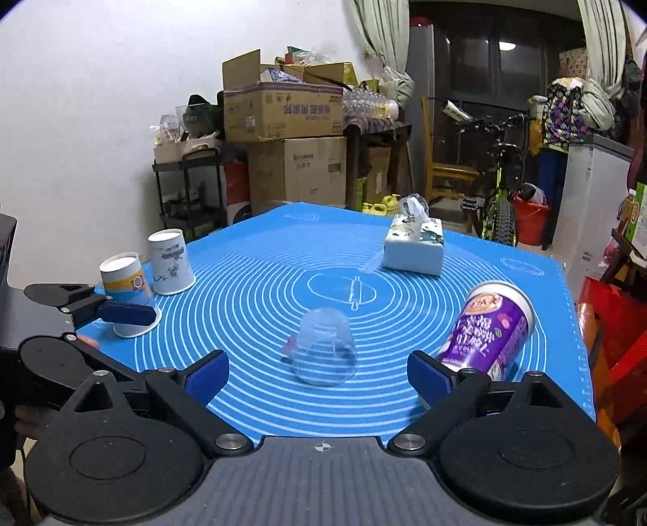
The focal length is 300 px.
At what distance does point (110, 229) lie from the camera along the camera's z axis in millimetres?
1163

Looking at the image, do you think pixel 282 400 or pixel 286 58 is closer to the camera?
pixel 282 400

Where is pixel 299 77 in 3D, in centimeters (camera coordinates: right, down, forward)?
(-11.2, -98.6, 119.6)

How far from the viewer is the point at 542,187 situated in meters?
1.742

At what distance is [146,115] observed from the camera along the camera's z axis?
43.37 inches

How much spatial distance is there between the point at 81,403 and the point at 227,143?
1.321 m

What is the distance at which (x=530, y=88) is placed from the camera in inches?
75.70

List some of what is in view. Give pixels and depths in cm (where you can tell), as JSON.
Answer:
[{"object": "clear plastic cup", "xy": [323, 345]}, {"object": "blue mat", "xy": [251, 291], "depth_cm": 40.1}]

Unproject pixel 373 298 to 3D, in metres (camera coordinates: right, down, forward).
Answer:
(0.065, 0.018, 0.384)

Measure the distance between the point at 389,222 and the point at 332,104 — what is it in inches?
32.59

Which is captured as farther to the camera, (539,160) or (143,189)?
(539,160)

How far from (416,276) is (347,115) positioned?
1151mm

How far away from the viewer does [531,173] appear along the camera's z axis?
1.917 meters

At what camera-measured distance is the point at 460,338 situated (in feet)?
0.719

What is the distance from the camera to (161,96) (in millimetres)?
1115

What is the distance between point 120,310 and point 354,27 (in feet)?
8.133

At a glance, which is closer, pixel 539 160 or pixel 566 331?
pixel 566 331

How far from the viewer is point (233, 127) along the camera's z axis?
106.6 centimetres
